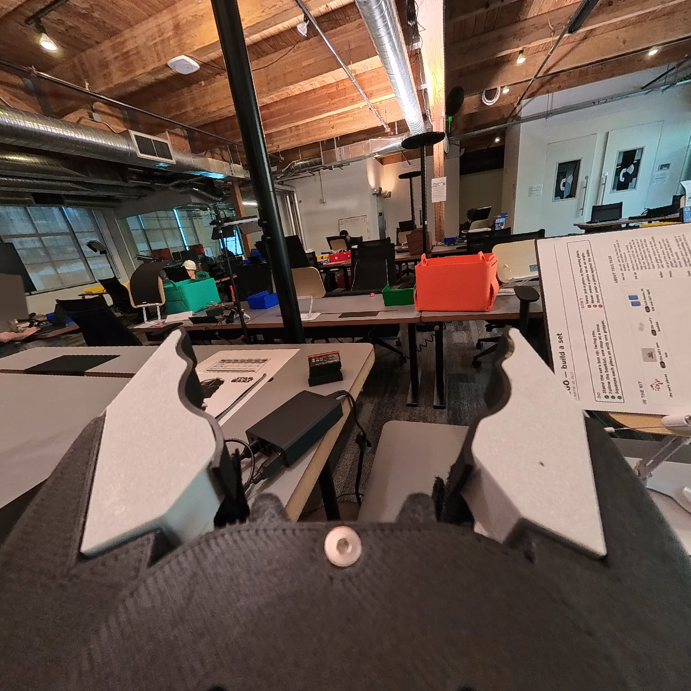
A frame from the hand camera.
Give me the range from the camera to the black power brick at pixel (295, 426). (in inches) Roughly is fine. roughly 13 in
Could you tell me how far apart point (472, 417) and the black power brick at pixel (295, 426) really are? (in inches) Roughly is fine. roughly 69 in
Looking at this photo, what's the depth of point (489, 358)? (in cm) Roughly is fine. roughly 253 cm
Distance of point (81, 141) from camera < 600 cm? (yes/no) yes
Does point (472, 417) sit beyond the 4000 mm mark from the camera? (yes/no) no
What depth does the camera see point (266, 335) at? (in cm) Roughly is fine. roughly 216 cm
